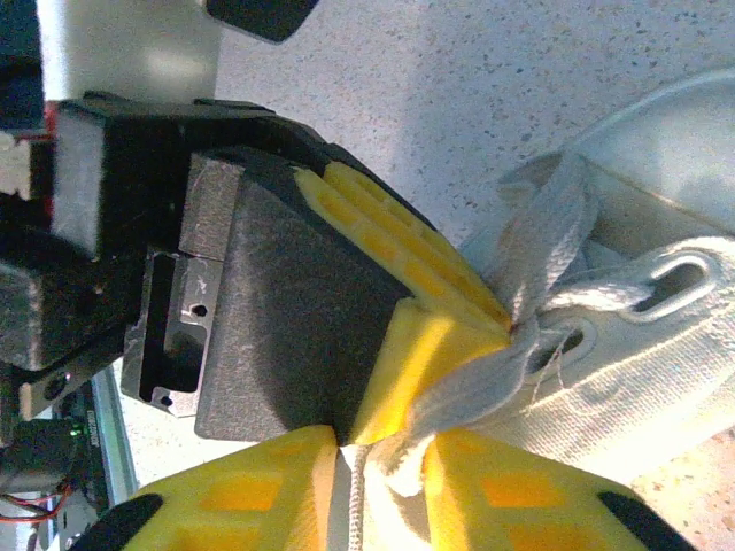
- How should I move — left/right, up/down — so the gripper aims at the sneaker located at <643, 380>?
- Right by 6.5 cm; up by 0.2 cm
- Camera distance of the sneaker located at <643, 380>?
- 10.8 cm
